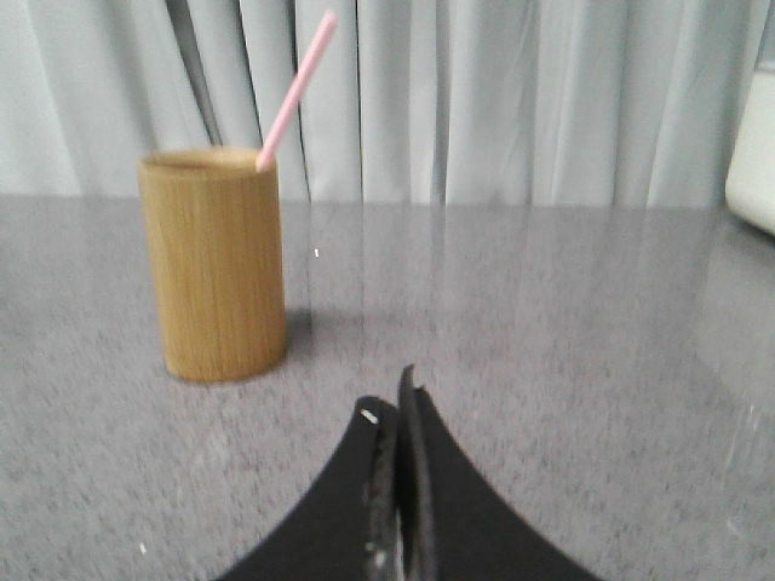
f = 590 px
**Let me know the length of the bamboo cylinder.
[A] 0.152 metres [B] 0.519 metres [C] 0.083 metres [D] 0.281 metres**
[A] 0.152 metres

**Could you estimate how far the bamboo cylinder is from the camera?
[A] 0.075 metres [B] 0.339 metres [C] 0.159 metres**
[B] 0.339 metres

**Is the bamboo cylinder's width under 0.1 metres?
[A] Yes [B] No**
[A] Yes

